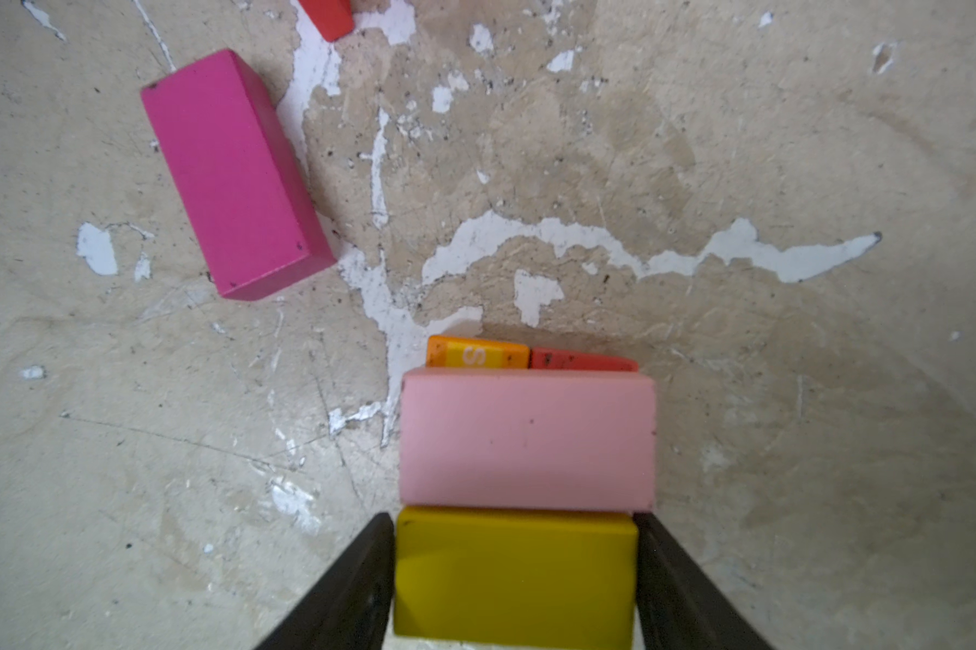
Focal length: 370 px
Prompt: As seen in the frame, should the yellow brick seen at column 514, row 578 be carried up or down to reach the pink brick seen at column 526, row 442?
Response: up

Prompt: In the camera's frame, what displacement brings the orange block seen at column 477, row 356 to where the pink brick seen at column 526, row 442 is? Give left/right, up/down and forward/back. Give it in m. Use signs: + is left and down and forward.
Response: -0.013, 0.018, -0.016

